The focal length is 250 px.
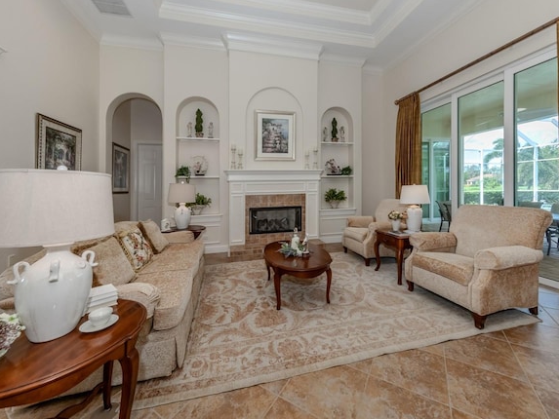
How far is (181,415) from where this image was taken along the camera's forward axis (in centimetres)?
137

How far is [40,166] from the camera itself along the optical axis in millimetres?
2830

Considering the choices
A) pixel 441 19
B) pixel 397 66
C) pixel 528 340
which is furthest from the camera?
pixel 397 66

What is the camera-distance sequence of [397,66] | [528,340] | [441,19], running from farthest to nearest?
[397,66]
[441,19]
[528,340]

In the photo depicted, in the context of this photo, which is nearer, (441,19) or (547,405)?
(547,405)

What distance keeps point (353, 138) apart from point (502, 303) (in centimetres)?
391

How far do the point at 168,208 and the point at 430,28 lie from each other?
541cm

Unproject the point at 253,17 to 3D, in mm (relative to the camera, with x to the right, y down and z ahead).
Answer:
(-436, -3169, 3994)

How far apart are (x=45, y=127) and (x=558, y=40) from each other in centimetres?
565

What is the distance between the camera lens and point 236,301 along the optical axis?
262 centimetres

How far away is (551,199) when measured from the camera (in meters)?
2.91

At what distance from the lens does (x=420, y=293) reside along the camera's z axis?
2795 millimetres

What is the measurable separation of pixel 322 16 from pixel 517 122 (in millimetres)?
3251

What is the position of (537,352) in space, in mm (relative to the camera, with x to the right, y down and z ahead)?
(1840, 1017, 1845)

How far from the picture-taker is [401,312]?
7.89 ft

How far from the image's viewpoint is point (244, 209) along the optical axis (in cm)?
455

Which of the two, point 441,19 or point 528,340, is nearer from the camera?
point 528,340

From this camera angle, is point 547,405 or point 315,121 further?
point 315,121

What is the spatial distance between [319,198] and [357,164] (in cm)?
120

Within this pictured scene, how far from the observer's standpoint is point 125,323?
1196 millimetres

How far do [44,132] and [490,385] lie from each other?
4672 millimetres

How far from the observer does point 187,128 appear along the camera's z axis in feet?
15.3

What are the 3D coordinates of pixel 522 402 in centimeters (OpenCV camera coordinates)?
(134, 107, 144)
